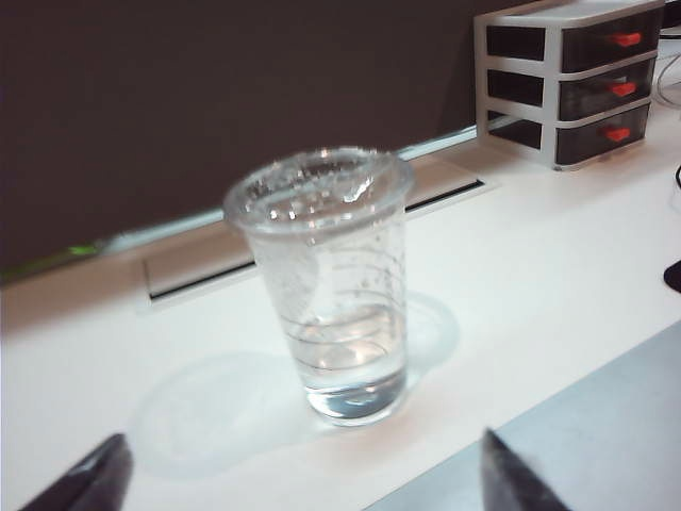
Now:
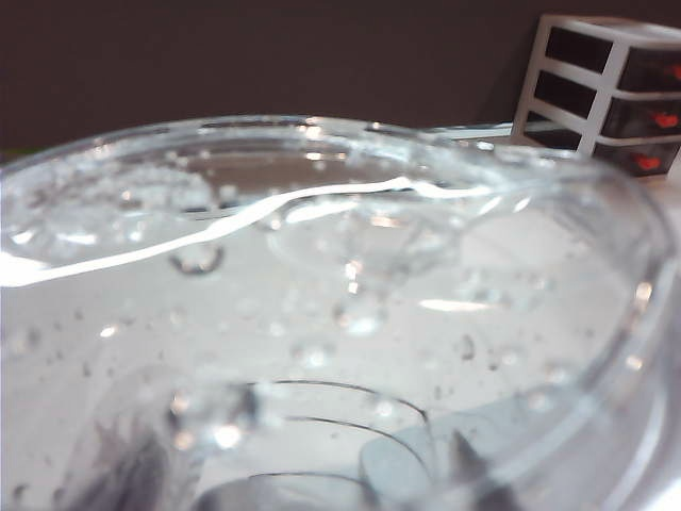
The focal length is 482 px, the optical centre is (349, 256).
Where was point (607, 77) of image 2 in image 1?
[548, 63]
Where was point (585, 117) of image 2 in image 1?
[540, 105]
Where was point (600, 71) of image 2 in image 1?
[541, 59]
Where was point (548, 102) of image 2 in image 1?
[502, 98]
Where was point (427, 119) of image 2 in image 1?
[388, 145]
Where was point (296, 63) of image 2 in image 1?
[243, 129]
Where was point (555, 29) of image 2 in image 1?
[490, 27]
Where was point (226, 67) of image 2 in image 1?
[177, 151]
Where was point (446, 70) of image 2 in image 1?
[393, 95]
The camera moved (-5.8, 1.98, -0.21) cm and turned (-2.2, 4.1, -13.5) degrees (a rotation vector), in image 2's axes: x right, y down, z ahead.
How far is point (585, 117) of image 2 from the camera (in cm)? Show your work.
Same point in image 1: (540, 105)
Lens distortion: small
Corrected for the turn = (540, 105) rotated by (2.2, -4.1, 13.5) degrees = (534, 133)
Disparity in x = 534 − 585 = -51 px
Pixels from centre = 534 − 349 = 185 px
Depth = (focal length × move right − pixels from centre × move ahead) ÷ disparity = (482 × (-5.8) − 185 × (-0.21)) ÷ (-51) = (-2795.6 − (-38.85)) ÷ (-51) = -2756.75 ÷ (-51) = 54.1 cm
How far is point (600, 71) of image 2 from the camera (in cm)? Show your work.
Same point in image 1: (541, 59)
Lens distortion: small
Corrected for the turn = (541, 59) rotated by (2.2, -4.1, 13.5) degrees = (547, 89)
Disparity in x = 547 − 600 = -53 px
Pixels from centre = 547 − 349 = 198 px
Depth = (focal length × move right − pixels from centre × move ahead) ÷ disparity = (482 × (-5.8) − 198 × (-0.21)) ÷ (-53) = (-2795.6 − (-41.58)) ÷ (-53) = -2754.02 ÷ (-53) = 52.0 cm
